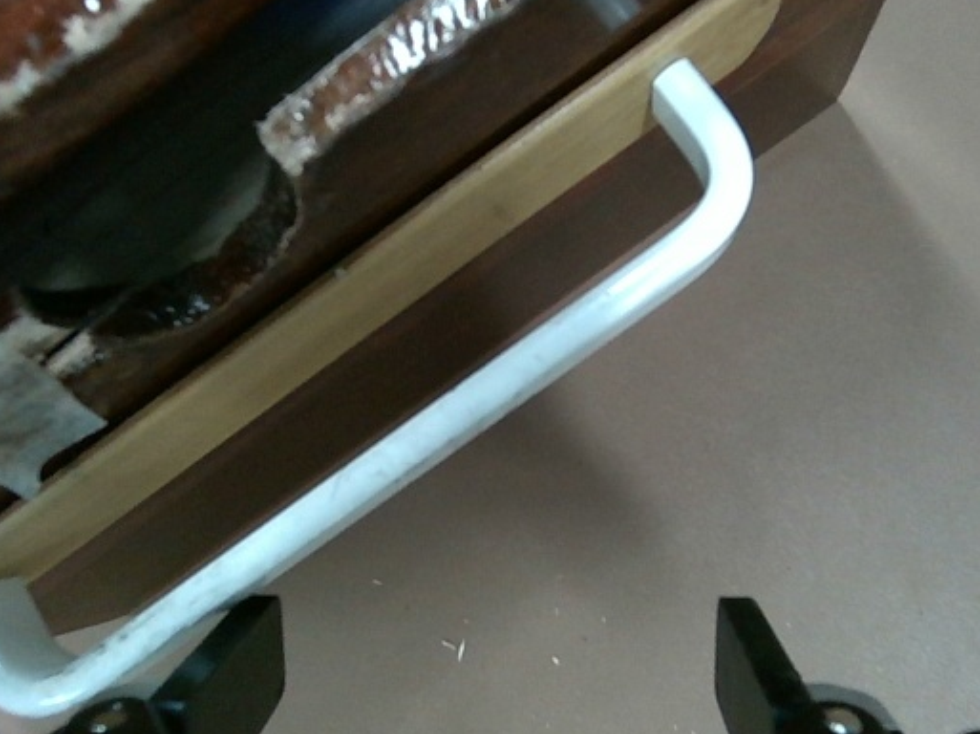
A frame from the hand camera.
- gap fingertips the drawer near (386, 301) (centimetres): 8
